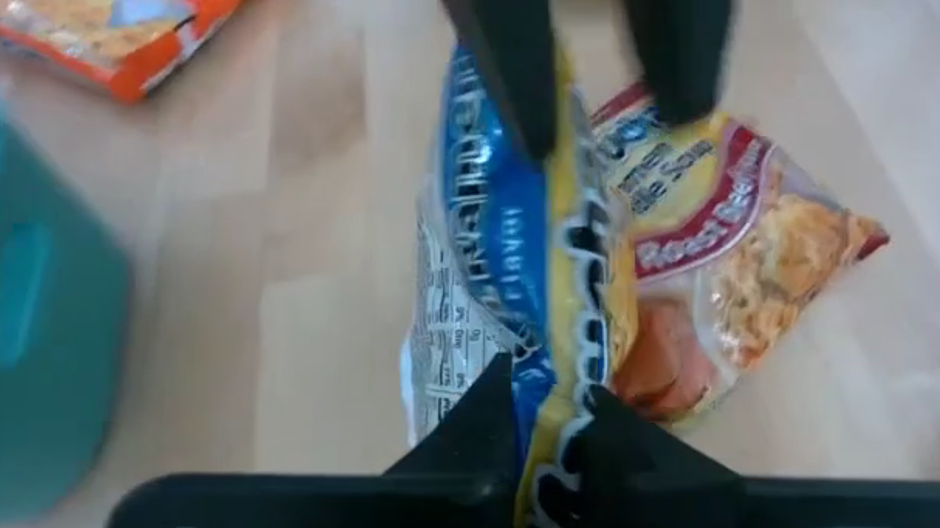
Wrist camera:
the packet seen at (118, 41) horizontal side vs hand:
Left
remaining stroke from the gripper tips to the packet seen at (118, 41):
16.7 centimeters
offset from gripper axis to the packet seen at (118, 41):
18.4 centimeters left; 8.4 centimeters up
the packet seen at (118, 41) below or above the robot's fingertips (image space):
Above
